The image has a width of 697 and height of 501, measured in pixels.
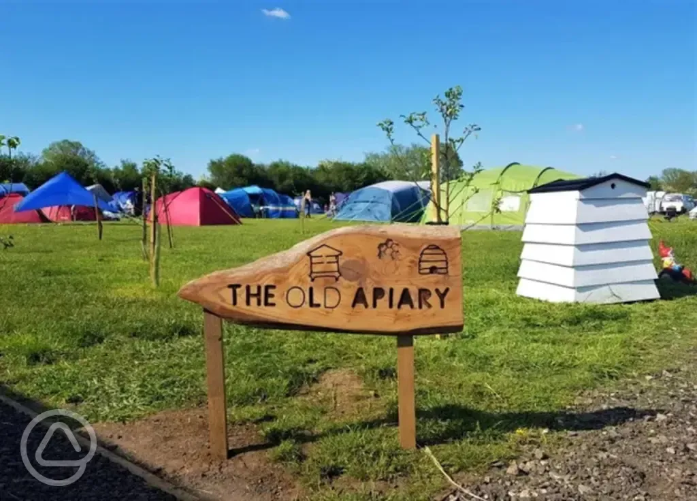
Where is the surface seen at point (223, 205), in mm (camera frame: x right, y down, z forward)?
(-6014, -2179, 31391)

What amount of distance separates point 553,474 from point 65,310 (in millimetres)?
5894

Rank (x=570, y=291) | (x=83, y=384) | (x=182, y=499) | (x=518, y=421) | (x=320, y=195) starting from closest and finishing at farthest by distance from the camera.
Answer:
(x=182, y=499)
(x=518, y=421)
(x=83, y=384)
(x=570, y=291)
(x=320, y=195)

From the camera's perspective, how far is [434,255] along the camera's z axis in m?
3.58

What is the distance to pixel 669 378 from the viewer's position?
16.0ft

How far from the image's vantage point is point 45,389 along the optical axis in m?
4.64

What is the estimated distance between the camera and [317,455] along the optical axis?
3.50 meters

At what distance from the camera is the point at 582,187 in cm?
762

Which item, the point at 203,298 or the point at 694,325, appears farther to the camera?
the point at 694,325

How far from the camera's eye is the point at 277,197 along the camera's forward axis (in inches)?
1906

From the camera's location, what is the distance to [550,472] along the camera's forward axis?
10.7ft

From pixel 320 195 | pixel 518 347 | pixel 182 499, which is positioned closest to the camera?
pixel 182 499

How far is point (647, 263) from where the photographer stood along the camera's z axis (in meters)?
8.04

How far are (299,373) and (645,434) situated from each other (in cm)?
244

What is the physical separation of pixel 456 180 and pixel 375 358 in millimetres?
2807

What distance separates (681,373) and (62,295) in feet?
23.1

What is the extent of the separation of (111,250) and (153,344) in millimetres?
10118

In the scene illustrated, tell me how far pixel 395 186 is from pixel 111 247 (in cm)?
1837

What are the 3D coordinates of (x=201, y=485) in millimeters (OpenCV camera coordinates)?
(-739, 1180, 3271)

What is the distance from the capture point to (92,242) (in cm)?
1772

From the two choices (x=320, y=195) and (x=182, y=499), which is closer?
(x=182, y=499)

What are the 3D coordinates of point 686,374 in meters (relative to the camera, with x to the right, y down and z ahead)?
(2.58, 0.94, 4.98)

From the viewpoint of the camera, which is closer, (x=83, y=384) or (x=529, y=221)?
(x=83, y=384)
